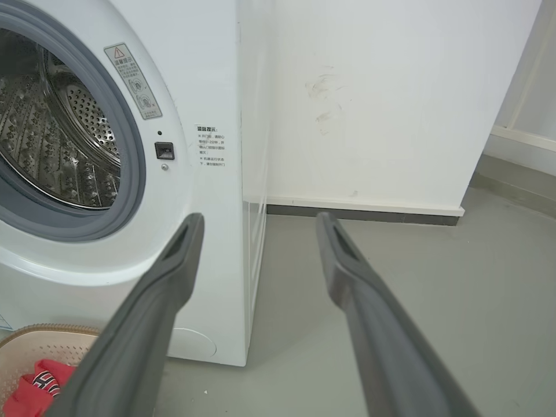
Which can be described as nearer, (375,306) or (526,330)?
(375,306)

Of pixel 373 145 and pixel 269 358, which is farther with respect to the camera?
pixel 373 145

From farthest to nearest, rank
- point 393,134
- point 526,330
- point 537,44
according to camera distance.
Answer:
1. point 537,44
2. point 393,134
3. point 526,330

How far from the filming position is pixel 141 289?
0.074m

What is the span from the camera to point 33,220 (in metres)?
0.433

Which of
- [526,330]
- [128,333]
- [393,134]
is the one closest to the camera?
[128,333]

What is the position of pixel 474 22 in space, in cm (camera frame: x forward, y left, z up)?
(74.4, -50.1, 47.7)

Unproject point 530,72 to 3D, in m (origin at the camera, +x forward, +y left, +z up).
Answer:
(1.192, -1.027, 0.555)

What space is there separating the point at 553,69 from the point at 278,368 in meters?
1.478

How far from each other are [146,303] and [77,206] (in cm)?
55.3

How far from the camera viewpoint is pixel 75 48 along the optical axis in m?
0.286

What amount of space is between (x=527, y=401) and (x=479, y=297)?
27.1cm

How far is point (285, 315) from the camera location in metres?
0.721

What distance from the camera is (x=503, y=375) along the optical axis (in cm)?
62.8

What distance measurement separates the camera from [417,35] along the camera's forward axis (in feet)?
2.518

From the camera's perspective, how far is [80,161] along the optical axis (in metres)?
0.716

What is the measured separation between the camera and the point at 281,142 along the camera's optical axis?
952 millimetres

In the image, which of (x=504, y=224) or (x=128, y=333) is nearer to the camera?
(x=128, y=333)

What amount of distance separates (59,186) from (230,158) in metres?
0.561

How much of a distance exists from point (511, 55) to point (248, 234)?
86.7 centimetres

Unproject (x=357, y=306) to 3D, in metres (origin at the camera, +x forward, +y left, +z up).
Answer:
(0.082, -0.022, -0.028)

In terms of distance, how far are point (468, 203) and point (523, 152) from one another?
1.525 feet

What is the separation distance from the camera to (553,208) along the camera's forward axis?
115.0 cm
